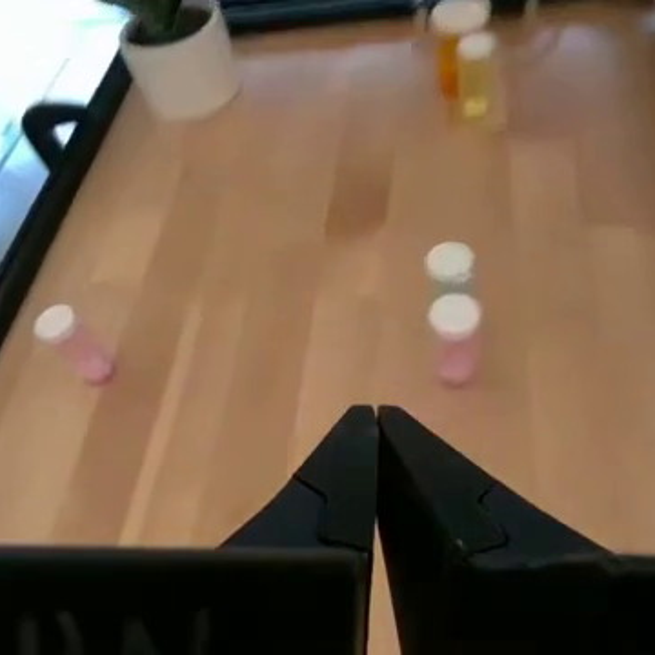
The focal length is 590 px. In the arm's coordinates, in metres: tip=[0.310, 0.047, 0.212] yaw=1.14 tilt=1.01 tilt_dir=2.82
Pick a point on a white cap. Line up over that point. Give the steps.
White cap: pixel (455, 312)
Going straight down, the gripper lands at: (424, 649)
Error right in the image ≈ 0.035 m
Error up in the image ≈ 0.151 m
Image right, in the arm's axes = (cos(yaw), sin(yaw)) = (cos(1.14), sin(1.14)) = (0.418, 0.909)
Image up, in the arm's axes = (-sin(yaw), cos(yaw)) = (-0.909, 0.418)
Move = error right × image right + error up × image up = 0.035 × (0.418, 0.909) + 0.151 × (-0.909, 0.418) = (-0.123, 0.095) m
New position = tip + move = (0.310, 0.047) + (-0.123, 0.095) = (0.187, 0.142) m
Distance to move = √((-0.123)² + 0.095²) = 0.155 m
Already lined up (within 0.02 m)? 0.155 ≥ 0.02, so no
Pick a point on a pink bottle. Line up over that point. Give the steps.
Pink bottle: pixel (59, 330)
Going straight down, the gripper lands at: (424, 649)
Error right in the image ≈ -0.203 m
Error up in the image ≈ 0.171 m
Image right, in the arm's axes = (cos(yaw), sin(yaw)) = (cos(1.14), sin(1.14)) = (0.418, 0.909)
Image up, in the arm's axes = (-sin(yaw), cos(yaw)) = (-0.909, 0.418)
Move = error right × image right + error up × image up = -0.203 × (0.418, 0.909) + 0.171 × (-0.909, 0.418) = (-0.240, -0.113) m
New position = tip + move = (0.310, 0.047) + (-0.240, -0.113) = (0.070, -0.066) m
Distance to move = √((-0.240)² + (-0.113)²) = 0.265 m
Already lined up (within 0.02 m)? 0.265 ≥ 0.02, so no
